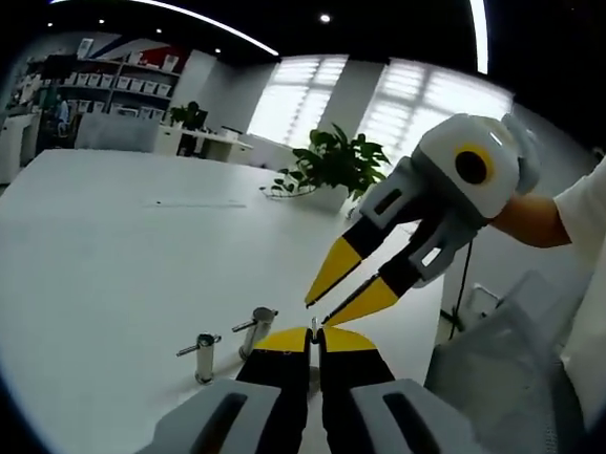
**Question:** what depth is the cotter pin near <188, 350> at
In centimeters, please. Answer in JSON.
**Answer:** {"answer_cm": 12.3}

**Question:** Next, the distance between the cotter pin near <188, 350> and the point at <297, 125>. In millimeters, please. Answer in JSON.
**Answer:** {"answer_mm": 3570}

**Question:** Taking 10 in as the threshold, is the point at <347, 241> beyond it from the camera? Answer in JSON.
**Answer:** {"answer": false}

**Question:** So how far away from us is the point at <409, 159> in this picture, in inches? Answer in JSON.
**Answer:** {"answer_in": 5.9}

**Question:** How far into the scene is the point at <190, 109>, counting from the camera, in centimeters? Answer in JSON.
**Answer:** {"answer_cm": 277.0}

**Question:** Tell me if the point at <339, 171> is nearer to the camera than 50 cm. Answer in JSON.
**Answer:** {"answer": false}

